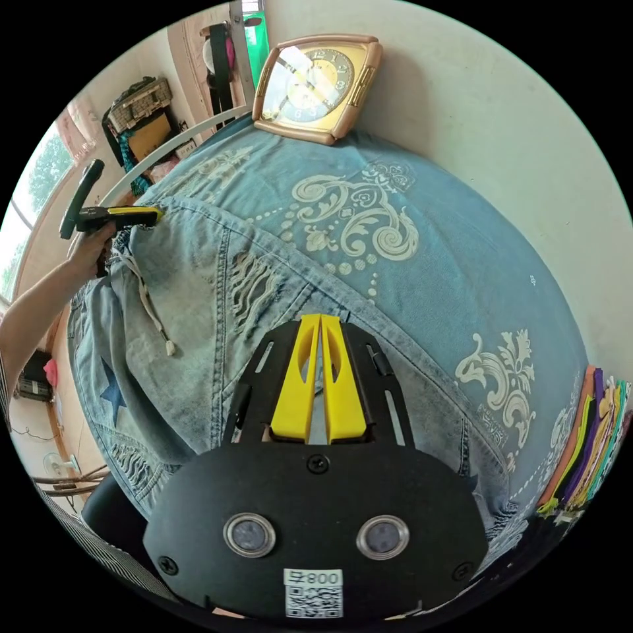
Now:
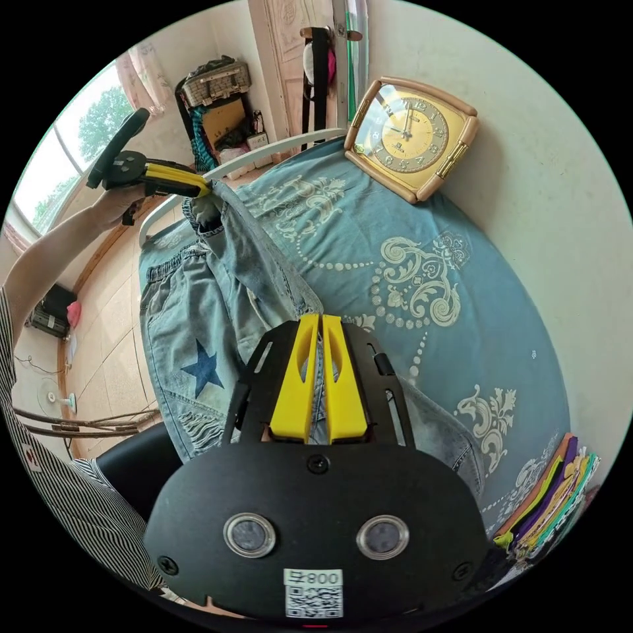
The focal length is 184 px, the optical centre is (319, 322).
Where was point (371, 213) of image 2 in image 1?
[280, 163]
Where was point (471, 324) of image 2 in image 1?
[441, 251]
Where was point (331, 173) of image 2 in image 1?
[239, 145]
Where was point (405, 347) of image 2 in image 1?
[346, 300]
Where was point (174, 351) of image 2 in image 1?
[92, 378]
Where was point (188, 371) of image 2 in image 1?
[105, 397]
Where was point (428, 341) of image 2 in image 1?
[380, 285]
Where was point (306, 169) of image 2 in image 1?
[213, 149]
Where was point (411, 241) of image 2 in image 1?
[332, 175]
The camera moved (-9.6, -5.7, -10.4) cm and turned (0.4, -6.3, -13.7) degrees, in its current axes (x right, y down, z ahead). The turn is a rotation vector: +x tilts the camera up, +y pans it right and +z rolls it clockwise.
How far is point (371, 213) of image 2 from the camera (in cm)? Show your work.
Match in image 1: (280, 163)
Lens distortion: too large to triangulate
Estimated depth ≈ 39.5 cm
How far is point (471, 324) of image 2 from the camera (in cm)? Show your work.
Match in image 1: (441, 251)
Lens distortion: too large to triangulate
Estimated depth ≈ 30.4 cm
